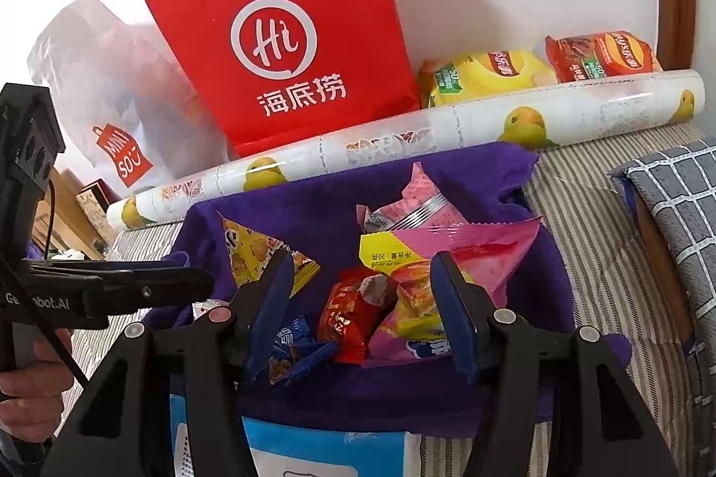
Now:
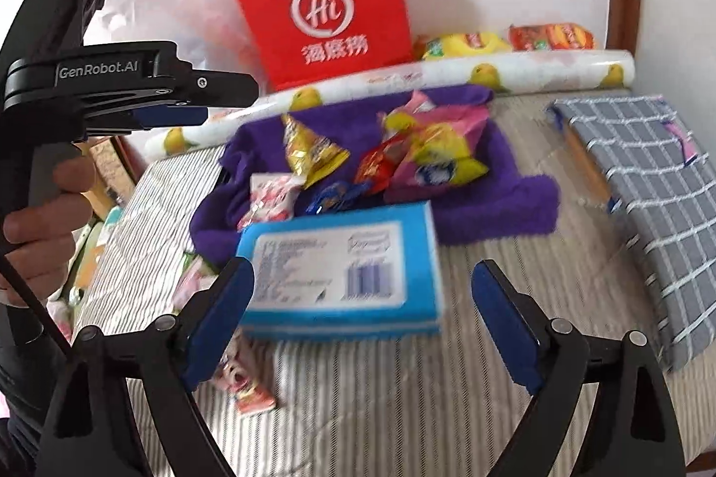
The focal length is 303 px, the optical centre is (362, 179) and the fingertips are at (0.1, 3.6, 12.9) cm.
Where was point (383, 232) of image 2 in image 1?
out of view
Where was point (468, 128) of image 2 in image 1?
[502, 272]
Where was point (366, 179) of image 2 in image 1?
[331, 337]
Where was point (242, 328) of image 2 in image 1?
out of view
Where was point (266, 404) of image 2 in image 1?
out of view
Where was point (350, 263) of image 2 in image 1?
out of view
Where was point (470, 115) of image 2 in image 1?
[507, 244]
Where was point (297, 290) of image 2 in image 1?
out of view
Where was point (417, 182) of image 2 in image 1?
[410, 354]
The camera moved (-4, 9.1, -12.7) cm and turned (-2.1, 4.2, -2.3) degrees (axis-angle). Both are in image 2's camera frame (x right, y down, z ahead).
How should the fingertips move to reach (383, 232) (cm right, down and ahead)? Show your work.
Match in image 1: out of view, so can't triangulate
Depth by eye ≈ 21.4 cm
Right of the camera = (x − centre x) × depth ÷ focal length = (383 − 362) × 21.4 ÷ 303 = 1.5 cm
Down from the camera = (y − centre y) × depth ÷ focal length = (232 − 179) × 21.4 ÷ 303 = 3.7 cm
Offset = (right, down, depth) − fingertips = (1.5, 3.7, 21.4) − (0.1, 3.6, 12.9) = (1.4, 0.1, 8.5) cm
Is that point where the fingertips would close? no
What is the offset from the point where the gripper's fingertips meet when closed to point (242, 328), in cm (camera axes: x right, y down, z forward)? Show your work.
Match in image 1: out of view, so can't triangulate
Depth by eye ≈ 20.3 cm
Right of the camera ≈ -9.5 cm
Down from the camera ≈ 11.7 cm
Offset = (right, down, depth) − fingertips = (-9.5, 11.7, 20.3) − (0.1, 3.6, 12.9) = (-9.6, 8.1, 7.4) cm
Is that point where the fingertips would close? no
